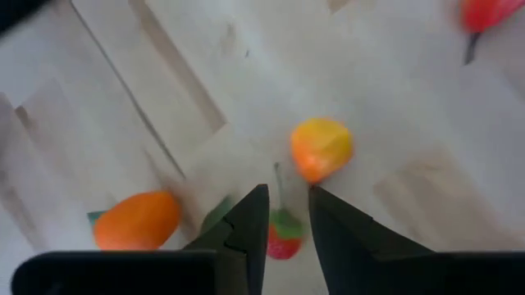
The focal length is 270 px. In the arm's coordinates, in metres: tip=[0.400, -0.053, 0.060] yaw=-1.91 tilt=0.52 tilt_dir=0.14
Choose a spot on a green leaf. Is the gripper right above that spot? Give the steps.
Green leaf: pixel (287, 224)
Where the gripper would land: (302, 191)
Error right in the image ≈ -0.008 m
Error up in the image ≈ -0.019 m
Image right, in the arm's axes = (cos(yaw), sin(yaw)) = (cos(-1.91), sin(-1.91)) = (-0.333, -0.943)
Image up, in the arm's axes = (-sin(yaw), cos(yaw)) = (0.943, -0.333)
Move = error right × image right + error up × image up = -0.008 × (-0.333, -0.943) + (-0.019) × (0.943, -0.333) = (-0.015, 0.014) m
New position = tip + move = (0.400, -0.053) + (-0.015, 0.014) = (0.385, -0.039) m
Length of the move = √((-0.015)² + 0.014²) = 0.021 m
Lined up (within 0.02 m)? 0.021 ≥ 0.02, so no
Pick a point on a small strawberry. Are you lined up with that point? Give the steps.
Small strawberry: pixel (283, 248)
Where the gripper would land: (302, 191)
Error right in the image ≈ -0.010 m
Error up in the image ≈ -0.030 m
Image right, in the arm's axes = (cos(yaw), sin(yaw)) = (cos(-1.91), sin(-1.91)) = (-0.333, -0.943)
Image up, in the arm's axes = (-sin(yaw), cos(yaw)) = (0.943, -0.333)
Move = error right × image right + error up × image up = -0.010 × (-0.333, -0.943) + (-0.030) × (0.943, -0.333) = (-0.025, 0.019) m
New position = tip + move = (0.400, -0.053) + (-0.025, 0.019) = (0.375, -0.034) m
Length of the move = √((-0.025)² + 0.019²) = 0.031 m
Lined up (within 0.02 m)? 0.031 ≥ 0.02, so no
